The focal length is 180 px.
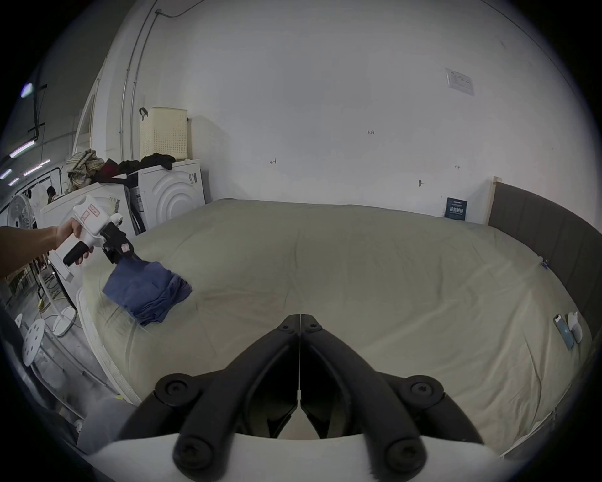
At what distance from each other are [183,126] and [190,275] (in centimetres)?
145.6

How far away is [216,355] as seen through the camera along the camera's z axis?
0.222 m

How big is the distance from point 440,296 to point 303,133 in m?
1.124

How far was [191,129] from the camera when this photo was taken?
119.9 centimetres

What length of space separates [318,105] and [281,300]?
1.139 m

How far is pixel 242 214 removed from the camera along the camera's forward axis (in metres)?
0.872

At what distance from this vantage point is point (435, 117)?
713 mm

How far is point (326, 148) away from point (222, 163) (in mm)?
837

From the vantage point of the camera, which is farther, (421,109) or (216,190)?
(216,190)

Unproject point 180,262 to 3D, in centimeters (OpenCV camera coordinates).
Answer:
(-36.7, 6.3, 46.0)

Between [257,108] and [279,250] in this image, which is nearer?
[279,250]

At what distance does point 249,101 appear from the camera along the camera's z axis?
0.997m

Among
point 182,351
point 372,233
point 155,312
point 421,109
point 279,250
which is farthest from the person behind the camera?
point 421,109

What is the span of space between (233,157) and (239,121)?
11.11 inches

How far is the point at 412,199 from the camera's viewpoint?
3.219 feet

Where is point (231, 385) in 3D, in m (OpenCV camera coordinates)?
(-0.024, 0.050, 0.045)

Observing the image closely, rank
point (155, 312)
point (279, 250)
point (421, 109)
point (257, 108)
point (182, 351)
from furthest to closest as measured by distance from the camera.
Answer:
point (257, 108) > point (421, 109) > point (279, 250) > point (155, 312) > point (182, 351)

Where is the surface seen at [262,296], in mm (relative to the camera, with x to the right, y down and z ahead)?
(-78, 112, 346)

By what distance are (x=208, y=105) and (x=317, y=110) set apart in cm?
94.9

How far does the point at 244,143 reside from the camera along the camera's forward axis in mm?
1150

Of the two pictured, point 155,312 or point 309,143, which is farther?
point 309,143

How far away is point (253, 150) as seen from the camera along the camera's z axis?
115.4 cm

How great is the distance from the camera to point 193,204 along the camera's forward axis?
46.89 inches
